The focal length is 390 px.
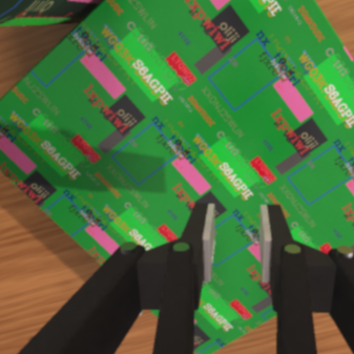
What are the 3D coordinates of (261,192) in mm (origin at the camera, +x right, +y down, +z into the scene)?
(38, 7, 173)

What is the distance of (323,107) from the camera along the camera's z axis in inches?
6.07

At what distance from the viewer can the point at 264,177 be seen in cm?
17.0

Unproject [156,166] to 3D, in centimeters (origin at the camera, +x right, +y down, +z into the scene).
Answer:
(-0.8, -0.5, 17.6)

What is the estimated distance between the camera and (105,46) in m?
0.160

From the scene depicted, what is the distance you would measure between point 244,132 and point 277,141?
15 millimetres

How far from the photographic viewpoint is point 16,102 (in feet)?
0.575

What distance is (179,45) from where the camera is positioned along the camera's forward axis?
15.5 centimetres

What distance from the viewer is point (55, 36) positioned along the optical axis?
20.9 cm

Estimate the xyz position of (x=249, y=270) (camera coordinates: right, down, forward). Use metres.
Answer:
(0.036, 0.046, 0.189)

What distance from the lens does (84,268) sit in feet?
0.861

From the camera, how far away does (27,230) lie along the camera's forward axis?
25.8cm

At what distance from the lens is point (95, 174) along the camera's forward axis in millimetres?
183
